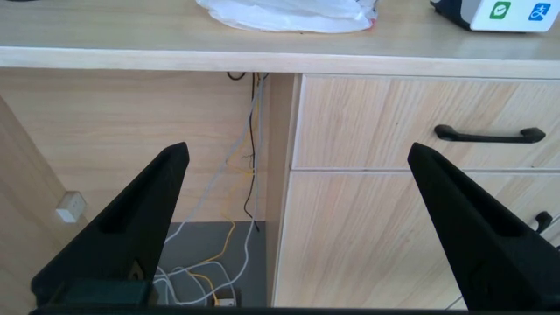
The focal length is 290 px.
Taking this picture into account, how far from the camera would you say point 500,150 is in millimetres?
359

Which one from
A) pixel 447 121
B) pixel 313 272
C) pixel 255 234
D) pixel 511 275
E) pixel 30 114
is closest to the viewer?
pixel 511 275

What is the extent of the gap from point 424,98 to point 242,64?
19.0cm

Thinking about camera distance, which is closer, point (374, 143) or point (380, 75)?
point (380, 75)

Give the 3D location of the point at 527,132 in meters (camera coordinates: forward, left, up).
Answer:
(0.336, -0.287, 0.035)

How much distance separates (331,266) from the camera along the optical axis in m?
0.540

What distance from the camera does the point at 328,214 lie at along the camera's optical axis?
0.428 m

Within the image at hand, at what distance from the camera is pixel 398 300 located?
667 millimetres

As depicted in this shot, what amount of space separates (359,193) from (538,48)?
0.247 metres

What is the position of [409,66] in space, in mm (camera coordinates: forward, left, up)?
(272, -123, 91)

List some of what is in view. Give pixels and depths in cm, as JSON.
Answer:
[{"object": "counter", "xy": [250, 49], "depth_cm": 26.2}]

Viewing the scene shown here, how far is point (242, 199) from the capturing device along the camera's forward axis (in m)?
1.112

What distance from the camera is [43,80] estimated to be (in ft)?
2.503

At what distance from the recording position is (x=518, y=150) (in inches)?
14.25

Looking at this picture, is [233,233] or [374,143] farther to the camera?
[233,233]

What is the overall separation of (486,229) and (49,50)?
32.5 cm

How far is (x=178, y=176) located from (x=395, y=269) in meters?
0.552

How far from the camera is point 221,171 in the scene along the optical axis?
1.007 m
